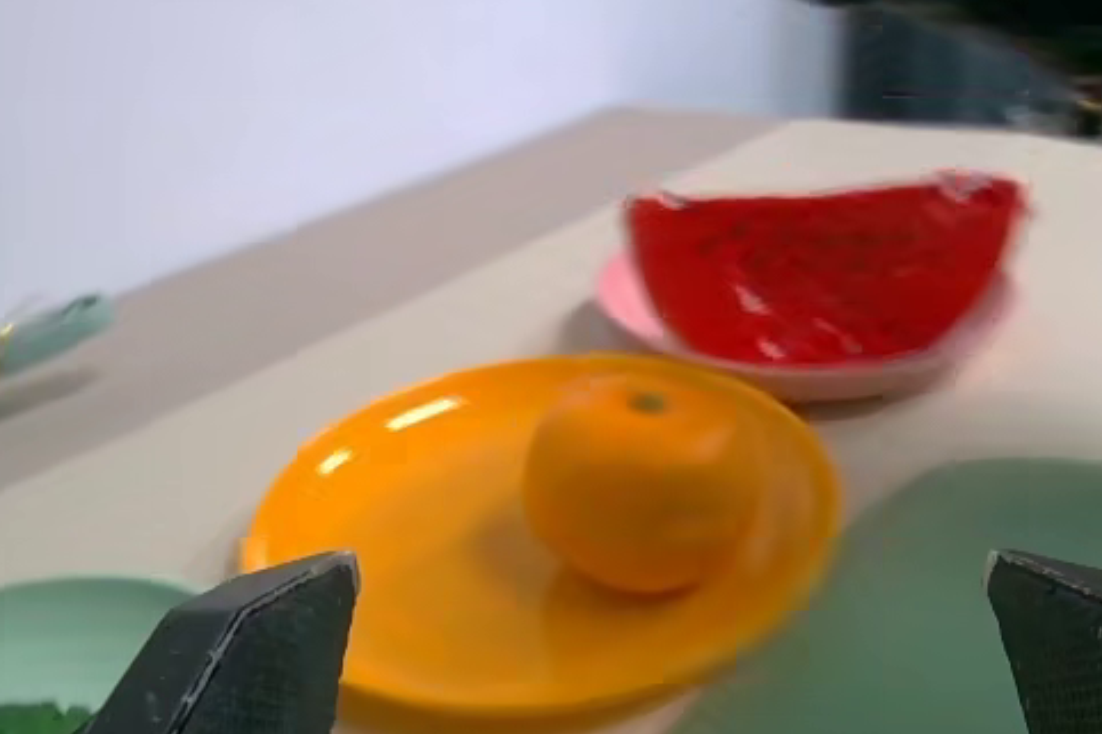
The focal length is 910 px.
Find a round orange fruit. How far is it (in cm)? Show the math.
Pixel: (639, 472)
Opposite edges: (524, 484), (755, 484)
Span in pixels = 755 - 524 = 231 px
Real span ≈ 7.2 cm
Distance = focal length · real span / span in pixels = 910 · 7.2 / 231 = 28.4 cm
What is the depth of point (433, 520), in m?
0.335
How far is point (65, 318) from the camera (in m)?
0.451
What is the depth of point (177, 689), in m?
0.066
